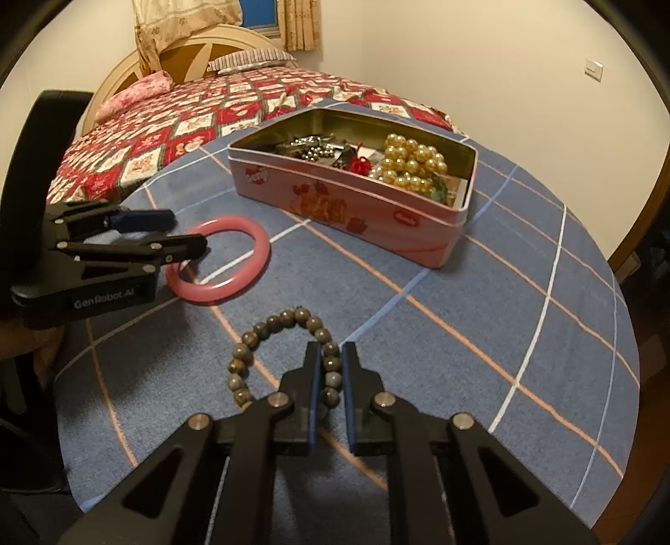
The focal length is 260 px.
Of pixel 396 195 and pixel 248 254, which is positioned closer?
pixel 396 195

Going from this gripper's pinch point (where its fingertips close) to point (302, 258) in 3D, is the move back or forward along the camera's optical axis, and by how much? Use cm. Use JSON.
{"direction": "forward", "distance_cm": 3.9}

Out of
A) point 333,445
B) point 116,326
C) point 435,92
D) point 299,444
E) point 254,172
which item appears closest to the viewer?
point 299,444

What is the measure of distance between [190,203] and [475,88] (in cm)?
153.2

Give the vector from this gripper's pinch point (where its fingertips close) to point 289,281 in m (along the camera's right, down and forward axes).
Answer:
(-0.024, -0.039, 0.027)

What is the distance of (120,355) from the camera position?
116 mm

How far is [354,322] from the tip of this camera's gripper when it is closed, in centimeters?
2.4

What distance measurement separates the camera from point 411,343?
0.131 meters

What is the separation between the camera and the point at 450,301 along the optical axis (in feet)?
0.484

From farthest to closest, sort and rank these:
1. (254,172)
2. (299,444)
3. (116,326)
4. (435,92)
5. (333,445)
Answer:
(435,92)
(254,172)
(116,326)
(333,445)
(299,444)

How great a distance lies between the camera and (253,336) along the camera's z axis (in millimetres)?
128

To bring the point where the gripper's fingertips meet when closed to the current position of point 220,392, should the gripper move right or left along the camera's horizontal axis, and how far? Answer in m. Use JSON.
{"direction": "left", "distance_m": 0.054}

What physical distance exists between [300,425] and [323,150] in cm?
22.2

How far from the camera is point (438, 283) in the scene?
156 mm

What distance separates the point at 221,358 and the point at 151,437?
62mm

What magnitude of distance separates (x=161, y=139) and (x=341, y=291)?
1.520 feet

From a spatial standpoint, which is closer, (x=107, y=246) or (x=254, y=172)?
(x=107, y=246)

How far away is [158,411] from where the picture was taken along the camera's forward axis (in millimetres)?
101

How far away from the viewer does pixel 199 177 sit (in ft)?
0.767

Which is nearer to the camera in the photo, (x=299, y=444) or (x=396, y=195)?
(x=299, y=444)

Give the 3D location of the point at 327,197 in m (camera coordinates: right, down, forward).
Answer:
(0.000, -0.061, 0.169)

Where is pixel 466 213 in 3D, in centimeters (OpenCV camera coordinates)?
(8.3, -4.3, 13.3)

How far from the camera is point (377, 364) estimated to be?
124mm

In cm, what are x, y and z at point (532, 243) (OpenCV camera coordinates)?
(19.7, -4.1, 18.4)

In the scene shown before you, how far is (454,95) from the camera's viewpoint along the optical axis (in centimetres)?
105.4

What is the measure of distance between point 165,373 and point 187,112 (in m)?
0.611

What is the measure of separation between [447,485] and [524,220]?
0.263 metres
